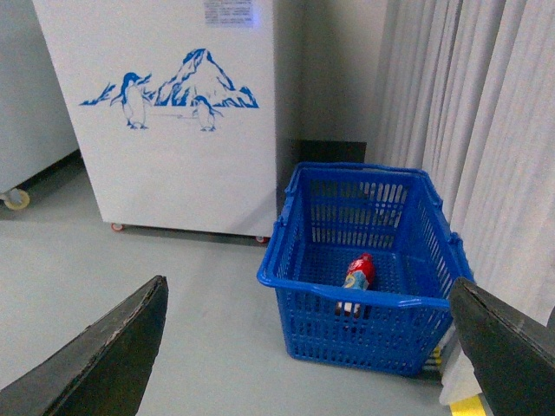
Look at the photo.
Check if pixel (510,235) is closer to camera than pixel (120,90).
yes

what depth is pixel (14,203) at
Tell me briefly.
About 1069 mm from the camera.

distance from camera to pixel (87,92)? Tell me briefly.
About 782 mm.

From the viewpoint of this shot, is pixel (516,284) under 960 mm away?
yes

Measure pixel (516,284) to pixel (14,203), straight line. Tell me briefly.
Approximately 1303 mm.

what is distance between pixel (519,165) and pixel (87,92)
Answer in a sentence.
It's about 850 mm.

Judging by depth only, is pixel (519,165) nearer to the viewer than pixel (240,107)?
yes

